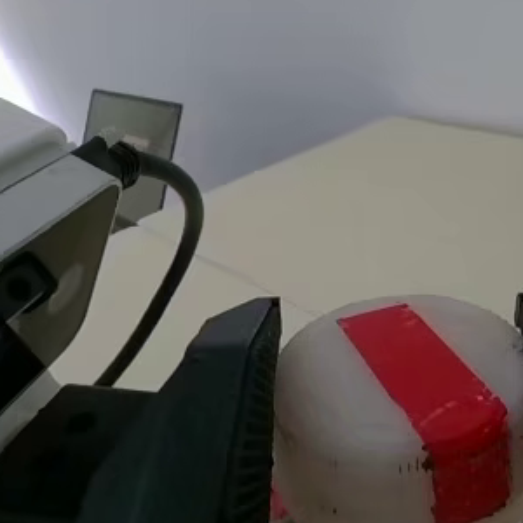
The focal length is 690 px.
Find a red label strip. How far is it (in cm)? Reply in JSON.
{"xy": [461, 421], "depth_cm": 8.3}
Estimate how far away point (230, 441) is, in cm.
6.6
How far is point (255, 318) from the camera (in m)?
0.09
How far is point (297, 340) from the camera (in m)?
0.10
